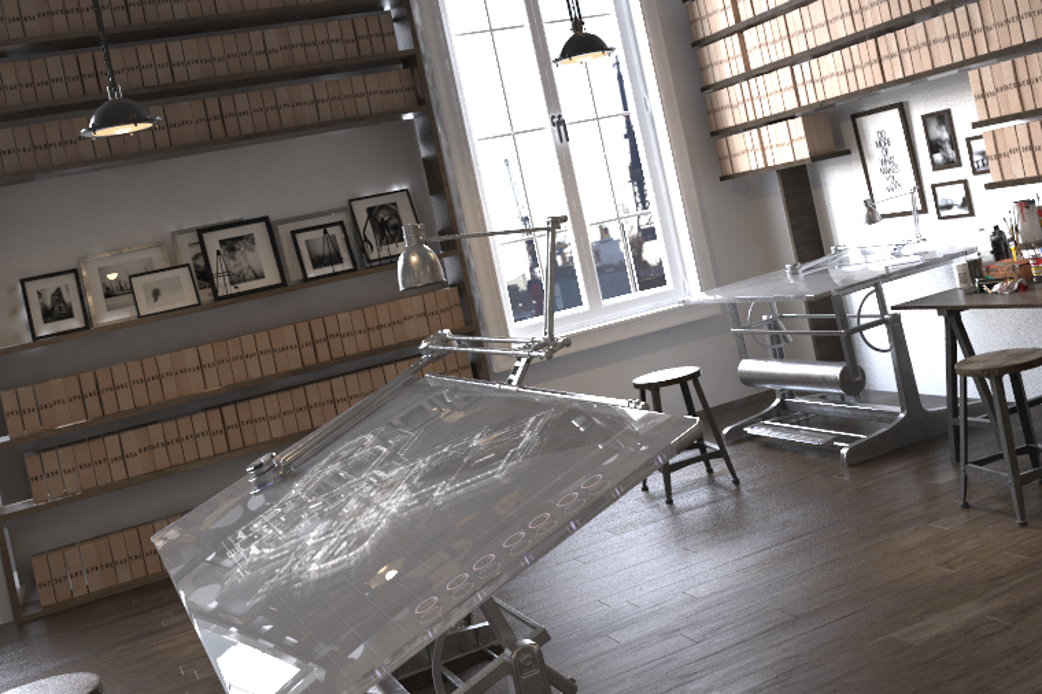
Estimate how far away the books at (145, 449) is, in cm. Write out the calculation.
Edge pixels: (139, 426), (150, 472)
Actual size: about 23.4 cm
Size in the image = sqrt((150 - 139)^2 + (472 - 426)^2) = 47 px
Focal length: about 1210 px
Distance from the camera = focal length * actual size / size in the image = 1210 * 23.4 / 47 = 602.4 cm
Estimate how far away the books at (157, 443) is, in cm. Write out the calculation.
Edge pixels: (153, 423), (163, 469)
Actual size: about 23.3 cm
Size in the image = sqrt((163 - 153)^2 + (469 - 423)^2) = 47 px
Distance from the camera = focal length * actual size / size in the image = 1210 * 23.3 / 47 = 599.9 cm
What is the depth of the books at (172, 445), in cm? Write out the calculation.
Edge pixels: (168, 420), (178, 465)
Actual size: about 22.9 cm
Size in the image = sqrt((178 - 168)^2 + (465 - 420)^2) = 46 px
Distance from the camera = focal length * actual size / size in the image = 1210 * 22.9 / 46 = 602.4 cm
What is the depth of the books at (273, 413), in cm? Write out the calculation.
Edge pixels: (269, 393), (279, 438)
Actual size: about 23.9 cm
Size in the image = sqrt((279 - 269)^2 + (438 - 393)^2) = 46 px
Distance from the camera = focal length * actual size / size in the image = 1210 * 23.9 / 46 = 628.7 cm
